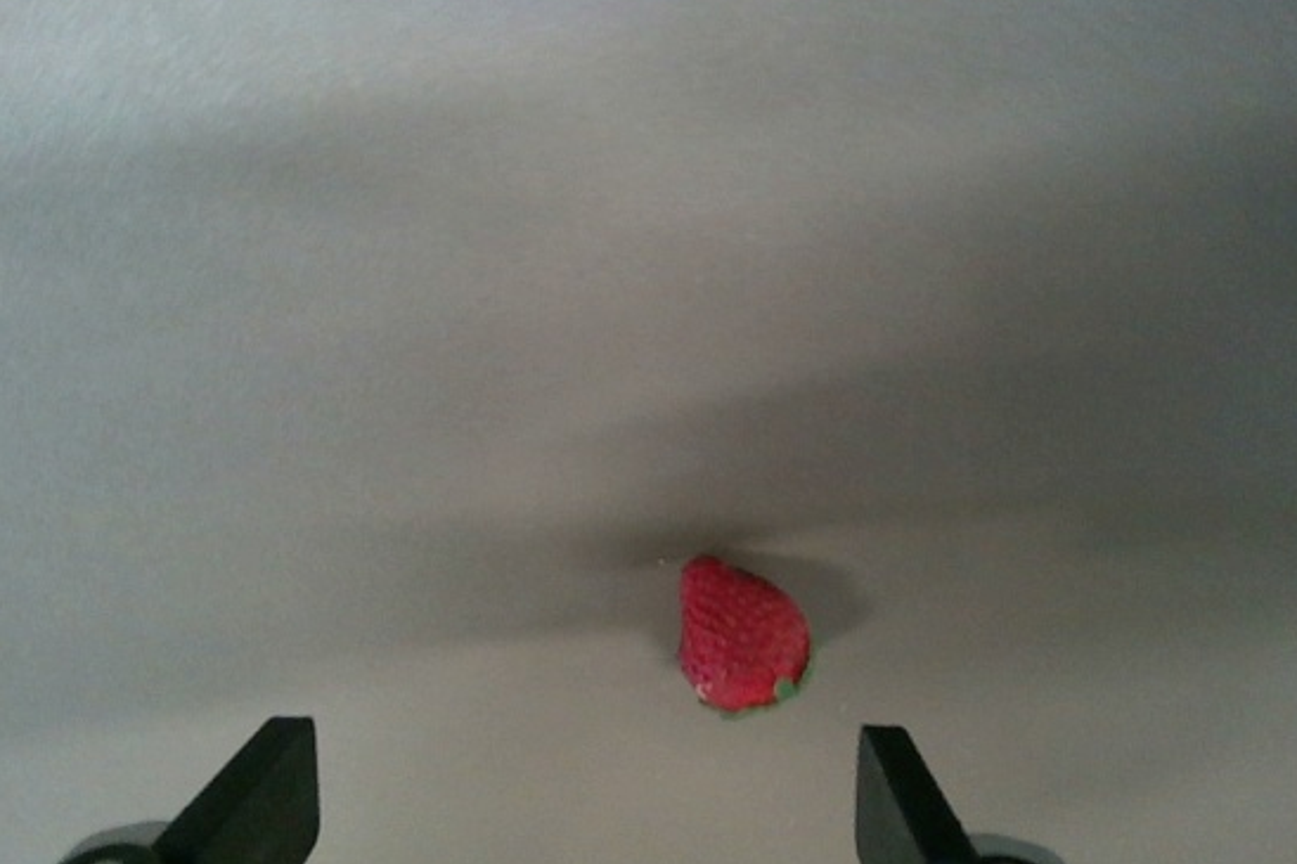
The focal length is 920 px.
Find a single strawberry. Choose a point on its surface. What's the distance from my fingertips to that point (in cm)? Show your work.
Where the fingertips would meet: at (588, 776), depth: about 16.4 cm
Single strawberry: at (737, 630), depth: about 20.7 cm
Ahead = object depth - fingertip depth = 20.7 - 16.4 = 4.3 cm
Right of the fingertips: about 3.1 cm
Down from the fingertips: about -1.7 cm
Straight-line distance = sqrt(ahead^2 + right^2 + down^2) = sqrt(4.3^2 + 3.1^2 + (-1.7)^2) = 5.6 cm
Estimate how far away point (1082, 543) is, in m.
0.219
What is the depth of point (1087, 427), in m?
0.207
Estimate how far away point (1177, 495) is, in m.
0.214
